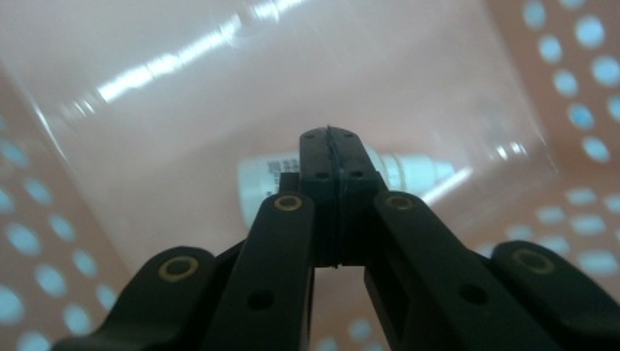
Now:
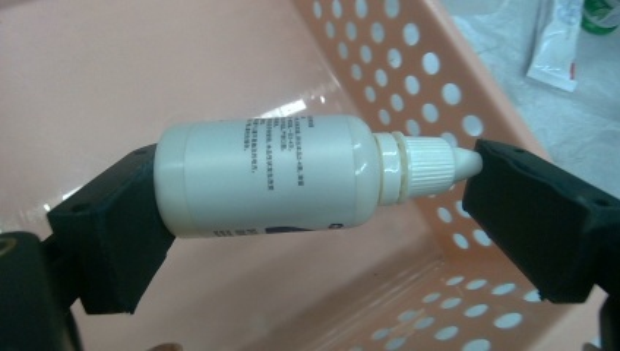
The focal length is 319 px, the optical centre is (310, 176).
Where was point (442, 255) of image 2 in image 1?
[555, 163]
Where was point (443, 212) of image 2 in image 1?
[579, 113]
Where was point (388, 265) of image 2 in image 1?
[489, 174]
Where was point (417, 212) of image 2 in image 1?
[532, 112]
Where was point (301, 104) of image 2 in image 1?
out of view
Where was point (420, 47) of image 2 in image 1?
out of view
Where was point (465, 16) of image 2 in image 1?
out of view
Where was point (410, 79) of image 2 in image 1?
out of view
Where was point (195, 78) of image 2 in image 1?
out of view
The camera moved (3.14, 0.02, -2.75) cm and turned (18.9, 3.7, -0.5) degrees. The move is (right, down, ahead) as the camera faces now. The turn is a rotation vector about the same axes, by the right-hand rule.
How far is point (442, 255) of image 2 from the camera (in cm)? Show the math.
In image 1: (555, 163)
Lens distortion: small
With the camera's turn undone = (555, 163) rotated by (-18.9, -3.7, 0.5) degrees = (533, 271)
Disparity in x = 533 - 442 = 91 px
Pixels from centre = 533 - 310 = 223 px
Depth = (focal length × move right - pixels from centre × move ahead) / disparity = (319 × 3.14 - 223 × (-2.75)) / 91 = (1001.66 - (-613.25)) / 91 = 1614.91 / 91 = 17.7 cm
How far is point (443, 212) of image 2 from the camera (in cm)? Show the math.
In image 1: (579, 113)
Lens distortion: small
With the camera's turn undone = (579, 113) rotated by (-18.9, -3.7, 0.5) degrees = (544, 222)
Disparity in x = 544 - 443 = 101 px
Pixels from centre = 544 - 310 = 234 px
Depth = (focal length × move right - pixels from centre × move ahead) / disparity = (319 × 3.14 - 234 × (-2.75)) / 101 = (1001.66 - (-643.5)) / 101 = 1645.16 / 101 = 16.3 cm
